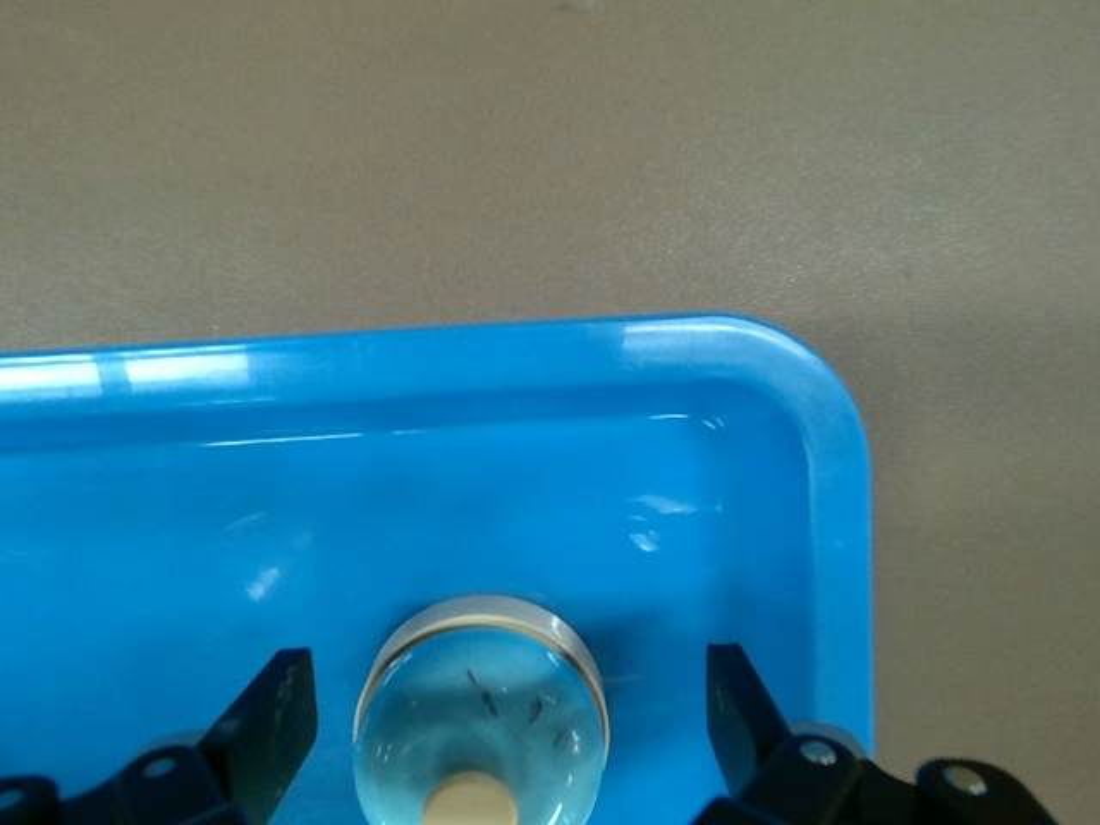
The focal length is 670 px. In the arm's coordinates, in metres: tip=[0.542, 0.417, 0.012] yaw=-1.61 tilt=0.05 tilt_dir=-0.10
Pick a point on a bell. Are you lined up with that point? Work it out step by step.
Bell: pixel (483, 724)
Spot straight below the gripper: (510, 657)
Gap right in the picture: about -0.005 m
Gap up in the picture: about -0.005 m
Picture right, in the arm's axes = (cos(yaw), sin(yaw)) = (cos(-1.61), sin(-1.61)) = (-0.039, -0.999)
Picture up, in the arm's axes = (-sin(yaw), cos(yaw)) = (0.999, -0.039)
Move = gap right * picture right + gap up * picture up = -0.005 * (-0.039, -0.999) + (-0.005) * (0.999, -0.039) = (-0.005, 0.005) m
New position = tip + move = (0.542, 0.417) + (-0.005, 0.005) = (0.537, 0.422) m
Length of the move = sqrt((-0.005)^2 + 0.005^2) = 0.007 m
Lined up (within 0.02 m)? 0.007 < 0.02, so yes
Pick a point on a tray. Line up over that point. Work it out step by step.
Tray: pixel (834, 499)
Spot straight below the gripper: (510, 657)
Gap right in the picture: about 0.072 m
Gap up in the picture: about 0.042 m
Picture right, in the arm's axes = (cos(yaw), sin(yaw)) = (cos(-1.61), sin(-1.61)) = (-0.039, -0.999)
Picture up, in the arm's axes = (-sin(yaw), cos(yaw)) = (0.999, -0.039)
Move = gap right * picture right + gap up * picture up = 0.072 * (-0.039, -0.999) + 0.042 * (0.999, -0.039) = (0.039, -0.074) m
New position = tip + move = (0.542, 0.417) + (0.039, -0.074) = (0.581, 0.343) m
Length of the move = sqrt(0.039^2 + (-0.074)^2) = 0.084 m
Lined up before the move (within 0.02 m)? 0.084 >= 0.02, so no
